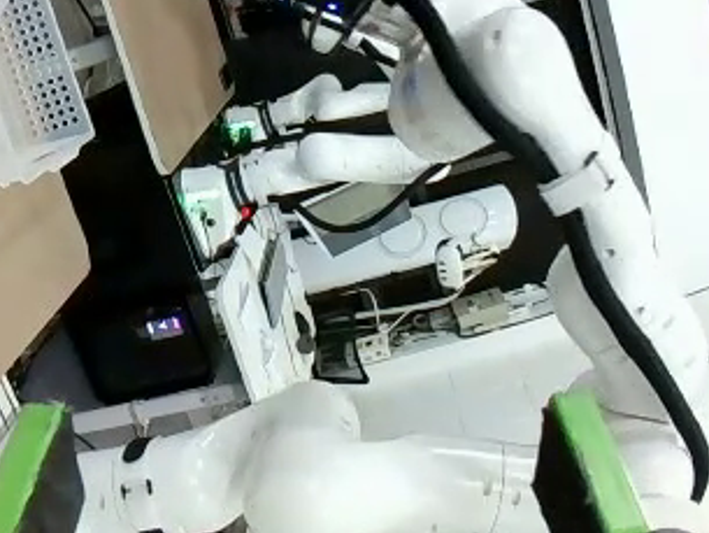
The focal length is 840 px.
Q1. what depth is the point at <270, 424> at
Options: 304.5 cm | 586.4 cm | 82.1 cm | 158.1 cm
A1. 82.1 cm

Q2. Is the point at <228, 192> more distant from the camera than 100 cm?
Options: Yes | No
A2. Yes

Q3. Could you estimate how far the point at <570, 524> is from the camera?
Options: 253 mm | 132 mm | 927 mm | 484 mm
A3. 132 mm

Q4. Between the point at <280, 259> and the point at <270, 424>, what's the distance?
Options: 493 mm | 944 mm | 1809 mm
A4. 1809 mm

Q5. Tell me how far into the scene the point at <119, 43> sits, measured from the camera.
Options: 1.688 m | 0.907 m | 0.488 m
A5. 1.688 m

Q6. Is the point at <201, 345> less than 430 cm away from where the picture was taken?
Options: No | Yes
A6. Yes

